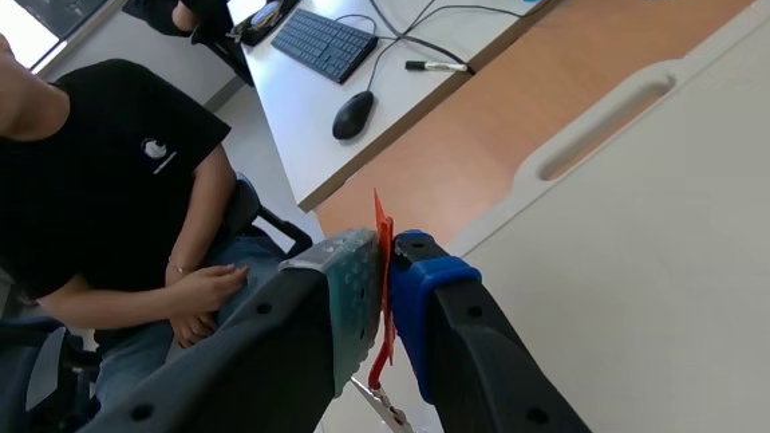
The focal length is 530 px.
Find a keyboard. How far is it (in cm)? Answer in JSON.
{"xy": [331, 47], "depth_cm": 105.7}
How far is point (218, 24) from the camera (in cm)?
214.9
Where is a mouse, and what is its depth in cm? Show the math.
Position in the image: (352, 117)
Endpoints: (340, 140), (365, 91)
Size in the image = √((365 - 340)² + (140 - 91)²) = 55 px
Physical size ≈ 9.7 cm
Distance from the camera = focal length × physical size / size in the image = 530 × 9.7 / 55 = 93.5 cm
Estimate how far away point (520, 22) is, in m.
0.799
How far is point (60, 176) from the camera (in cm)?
96.6
